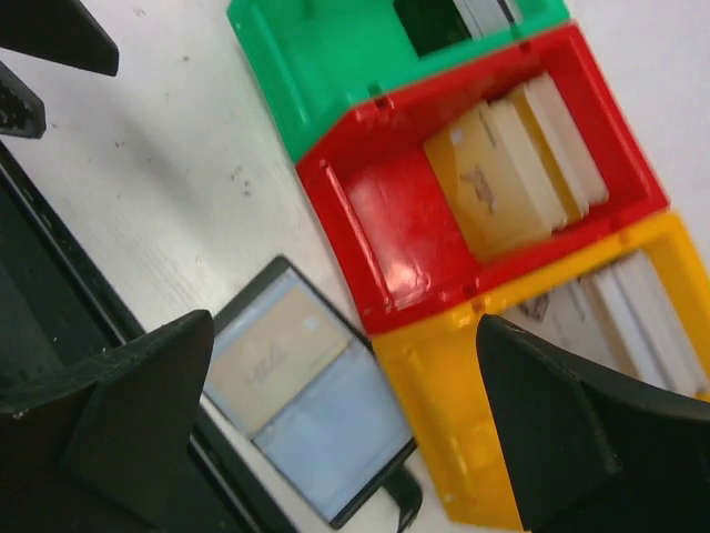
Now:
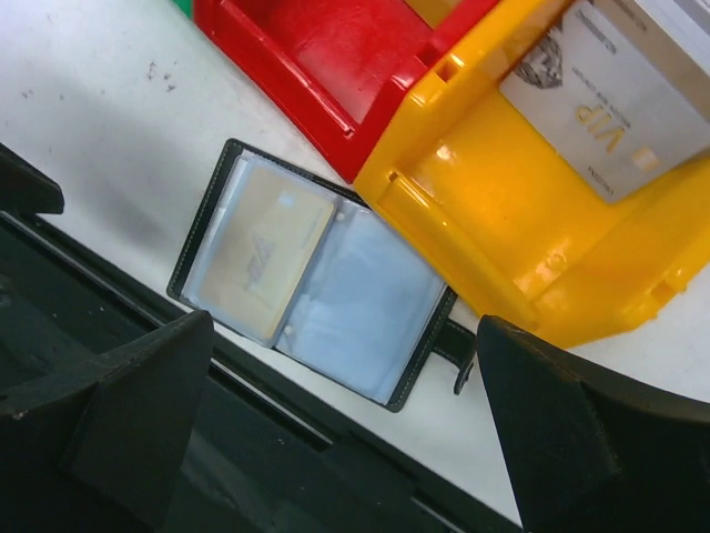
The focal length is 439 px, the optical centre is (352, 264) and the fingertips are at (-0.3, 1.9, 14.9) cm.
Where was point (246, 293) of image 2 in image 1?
[247, 386]
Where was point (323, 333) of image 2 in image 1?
[299, 441]
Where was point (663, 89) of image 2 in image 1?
[606, 357]
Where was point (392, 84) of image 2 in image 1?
[437, 297]
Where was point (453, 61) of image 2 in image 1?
[485, 300]
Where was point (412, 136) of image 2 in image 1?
[436, 333]
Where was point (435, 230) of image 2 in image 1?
[424, 399]
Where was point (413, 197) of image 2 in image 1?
[418, 371]
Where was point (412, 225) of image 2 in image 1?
[407, 389]
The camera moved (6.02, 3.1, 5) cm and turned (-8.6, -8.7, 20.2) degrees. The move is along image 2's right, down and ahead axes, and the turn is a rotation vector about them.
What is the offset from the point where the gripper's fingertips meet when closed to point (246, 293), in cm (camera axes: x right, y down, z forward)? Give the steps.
Match in image 1: (247, 386)
Lens distortion: small
Without the rotation = (247, 386) rotated by (8.6, 8.7, -20.2) degrees = (351, 333)
Shift in x = 351 - 246 = 105 px
Pixels from centre = 351 - 352 = -1 px
Depth = (focal length * move right - pixels from centre * move ahead) / shift = (439 * 6.02 - (-1) * 5) / 105 = (2642.78 - (-5)) / 105 = 2647.78 / 105 = 25.2 cm
Right of the camera = (x - centre x) * depth / focal length = (246 - 352) * 25.2 / 439 = -6.1 cm
Down from the camera = (y - centre y) * depth / focal length = (293 - 264) * 25.2 / 439 = 1.7 cm
From the fingertips = (right, down, depth) - fingertips = (-6.1, 1.7, 25.2) - (-0.3, 1.9, 14.9) = (-5.8, -0.2, 10.3) cm
Would the fingertips close on that exact spot? no
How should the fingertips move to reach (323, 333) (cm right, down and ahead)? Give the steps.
Match in image 1: (299, 441)
Lens distortion: small
Without the rotation = (299, 441) rotated by (8.6, 8.7, -20.2) degrees = (416, 365)
Shift in x = 416 - 323 = 93 px
Pixels from centre = 416 - 352 = 64 px
Depth = (focal length * move right - pixels from centre * move ahead) / shift = (439 * 6.02 - 64 * 5) / 93 = (2642.78 - 320) / 93 = 2322.78 / 93 = 25.0 cm
Right of the camera = (x - centre x) * depth / focal length = (323 - 352) * 25.0 / 439 = -1.7 cm
Down from the camera = (y - centre y) * depth / focal length = (333 - 264) * 25.0 / 439 = 3.9 cm
From the fingertips = (right, down, depth) - fingertips = (-1.7, 3.9, 25.0) - (-0.3, 1.9, 14.9) = (-1.4, 2.0, 10.1) cm
Would the fingertips close on that exact spot? no
